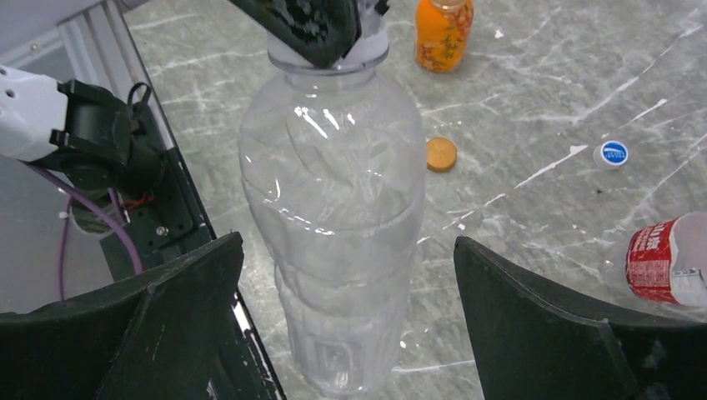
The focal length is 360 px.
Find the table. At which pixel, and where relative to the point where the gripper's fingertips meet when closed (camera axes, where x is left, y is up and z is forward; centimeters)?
[534,100], offset (-21.8, 13.8, 28.9)

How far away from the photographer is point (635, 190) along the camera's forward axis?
40.0 centimetres

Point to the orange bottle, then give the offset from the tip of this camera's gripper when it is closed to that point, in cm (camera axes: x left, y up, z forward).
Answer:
(442, 38), offset (-9.7, 19.6, 25.1)

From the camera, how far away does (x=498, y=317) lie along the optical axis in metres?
0.101

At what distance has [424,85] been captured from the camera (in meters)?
0.457

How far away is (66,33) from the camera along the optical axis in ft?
1.741

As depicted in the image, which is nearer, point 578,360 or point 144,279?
point 578,360

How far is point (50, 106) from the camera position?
0.986 feet

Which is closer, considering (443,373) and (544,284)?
(544,284)

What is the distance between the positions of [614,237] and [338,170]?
16.03 inches

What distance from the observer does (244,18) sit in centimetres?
51.2

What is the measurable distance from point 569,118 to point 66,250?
24.87 inches

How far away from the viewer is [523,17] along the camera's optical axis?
0.470 metres

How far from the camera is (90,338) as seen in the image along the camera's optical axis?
67 millimetres

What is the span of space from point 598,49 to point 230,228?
0.505 meters

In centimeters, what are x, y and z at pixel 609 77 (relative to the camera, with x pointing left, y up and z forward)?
(-30.4, 14.8, 43.8)

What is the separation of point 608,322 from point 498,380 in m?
0.050

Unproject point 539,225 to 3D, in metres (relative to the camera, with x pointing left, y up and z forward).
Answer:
(-0.200, -0.030, 0.400)

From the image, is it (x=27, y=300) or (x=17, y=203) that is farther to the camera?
(x=17, y=203)

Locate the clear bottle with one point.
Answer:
(333, 207)

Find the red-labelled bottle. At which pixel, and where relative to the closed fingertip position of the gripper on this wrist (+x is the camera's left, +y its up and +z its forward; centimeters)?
(667, 263), offset (-25.8, -3.5, 14.5)
